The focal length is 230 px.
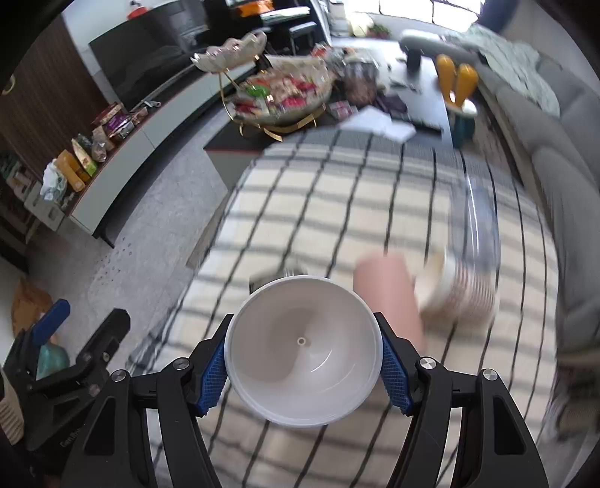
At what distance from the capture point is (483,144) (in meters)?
0.998

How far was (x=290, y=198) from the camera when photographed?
0.336 m

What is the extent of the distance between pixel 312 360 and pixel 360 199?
10.38 inches

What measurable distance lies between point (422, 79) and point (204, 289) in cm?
113.8

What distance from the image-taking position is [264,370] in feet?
0.315

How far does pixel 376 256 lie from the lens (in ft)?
0.728

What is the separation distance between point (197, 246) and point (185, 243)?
7.3cm

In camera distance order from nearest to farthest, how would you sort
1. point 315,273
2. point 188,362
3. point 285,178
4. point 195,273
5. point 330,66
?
point 188,362
point 315,273
point 195,273
point 285,178
point 330,66

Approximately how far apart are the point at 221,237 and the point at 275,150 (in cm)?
19.4

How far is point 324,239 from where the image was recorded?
299mm

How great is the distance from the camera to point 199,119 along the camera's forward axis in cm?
149.7

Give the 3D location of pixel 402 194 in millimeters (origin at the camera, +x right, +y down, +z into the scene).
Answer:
(147, -95, 312)

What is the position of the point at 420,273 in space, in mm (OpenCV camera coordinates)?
(141, 18, 255)

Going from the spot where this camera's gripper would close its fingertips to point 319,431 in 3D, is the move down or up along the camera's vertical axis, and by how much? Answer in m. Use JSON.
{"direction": "down", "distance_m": 0.152}

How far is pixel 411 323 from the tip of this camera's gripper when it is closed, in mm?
108

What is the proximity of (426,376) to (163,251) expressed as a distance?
1.152 m

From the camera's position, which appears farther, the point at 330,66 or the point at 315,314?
the point at 330,66

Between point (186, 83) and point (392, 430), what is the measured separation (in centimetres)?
200.7

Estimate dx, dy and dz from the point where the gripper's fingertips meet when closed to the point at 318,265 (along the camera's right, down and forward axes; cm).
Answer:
(1.7, -2.8, 15.6)

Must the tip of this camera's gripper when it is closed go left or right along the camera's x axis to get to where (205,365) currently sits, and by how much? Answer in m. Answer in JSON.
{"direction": "left", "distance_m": 0.036}

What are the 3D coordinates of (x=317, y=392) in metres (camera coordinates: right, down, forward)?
(0.006, 0.060, 0.092)

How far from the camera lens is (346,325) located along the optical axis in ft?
0.348

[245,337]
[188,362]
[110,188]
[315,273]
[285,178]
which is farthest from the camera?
[110,188]

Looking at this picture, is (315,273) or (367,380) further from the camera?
(315,273)

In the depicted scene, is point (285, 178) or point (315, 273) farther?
point (285, 178)

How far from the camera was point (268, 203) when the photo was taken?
0.338 m

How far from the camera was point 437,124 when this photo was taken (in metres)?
0.510
